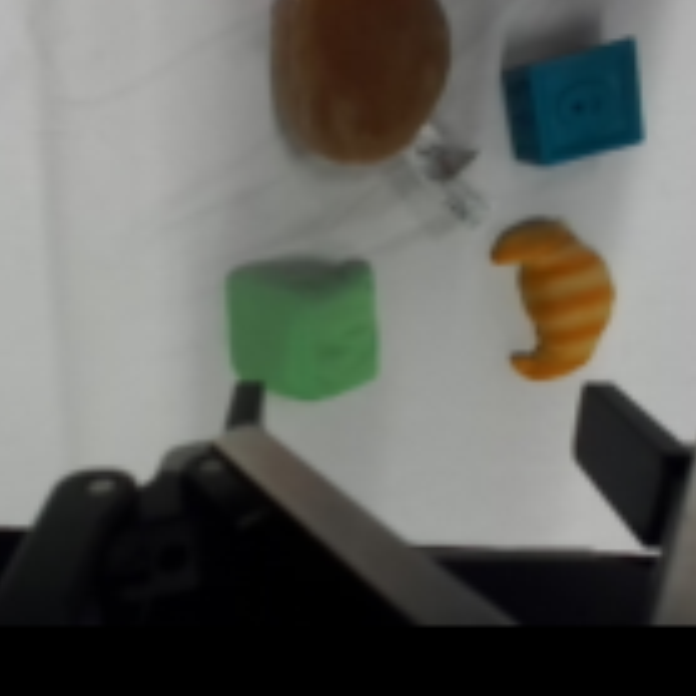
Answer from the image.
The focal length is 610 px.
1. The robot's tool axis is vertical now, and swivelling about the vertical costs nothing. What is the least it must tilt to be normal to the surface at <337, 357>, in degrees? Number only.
34
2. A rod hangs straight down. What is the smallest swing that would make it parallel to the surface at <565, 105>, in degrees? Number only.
87
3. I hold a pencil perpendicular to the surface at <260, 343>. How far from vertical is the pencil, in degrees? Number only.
36
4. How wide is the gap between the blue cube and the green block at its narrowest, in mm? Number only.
109
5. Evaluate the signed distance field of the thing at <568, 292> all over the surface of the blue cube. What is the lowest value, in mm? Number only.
42
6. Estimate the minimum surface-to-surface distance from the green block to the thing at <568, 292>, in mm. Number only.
77
